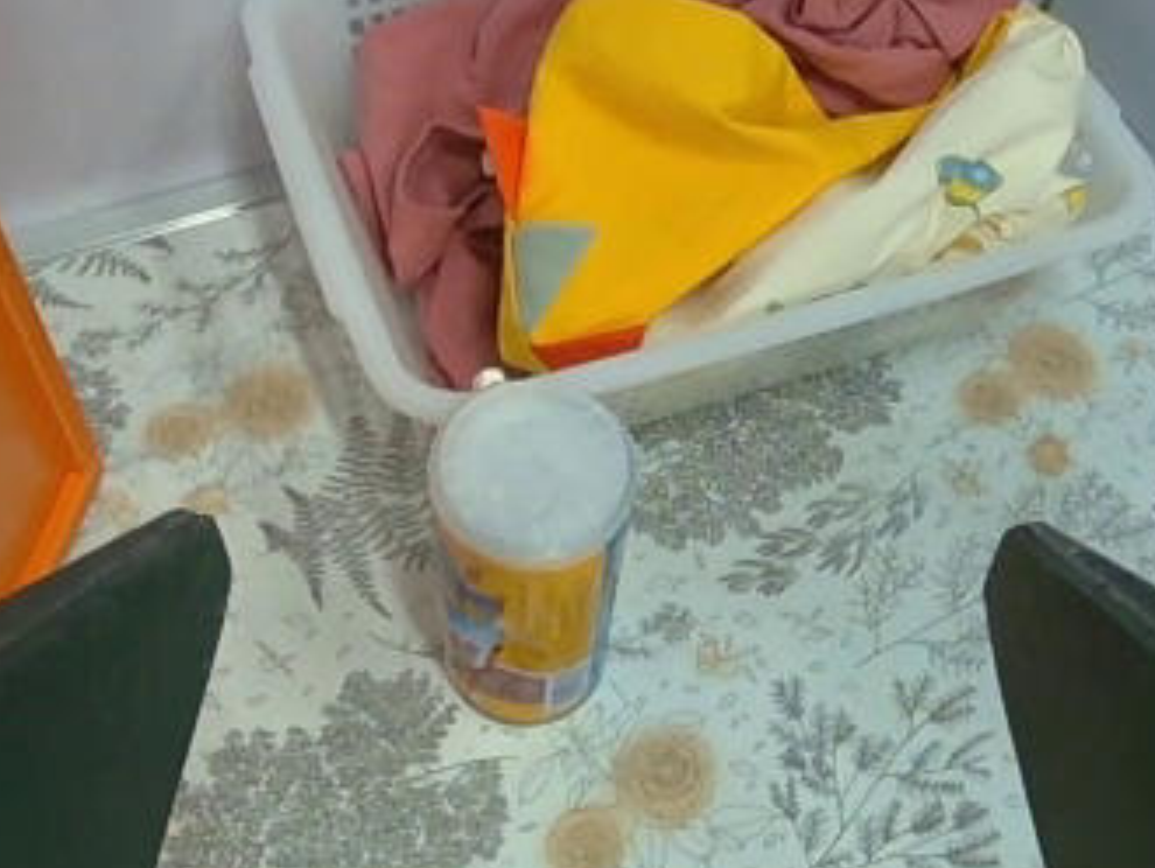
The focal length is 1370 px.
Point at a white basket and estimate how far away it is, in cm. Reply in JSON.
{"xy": [309, 12], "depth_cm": 61.8}
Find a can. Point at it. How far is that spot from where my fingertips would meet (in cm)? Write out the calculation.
Where the fingertips would meet: at (589, 551), depth: about 14.9 cm
Can: at (533, 467), depth: about 42.8 cm
Forward = object depth - fingertip depth = 42.8 - 14.9 = 27.9 cm
Right of the fingertips: about -2.4 cm
Down from the fingertips: about 0.9 cm
Straight-line distance = sqrt(forward^2 + right^2 + down^2) = sqrt(27.9^2 + (-2.4)^2 + 0.9^2) = 28.0 cm
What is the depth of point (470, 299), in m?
0.595
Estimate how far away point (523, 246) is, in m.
0.533
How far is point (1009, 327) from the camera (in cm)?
65.9
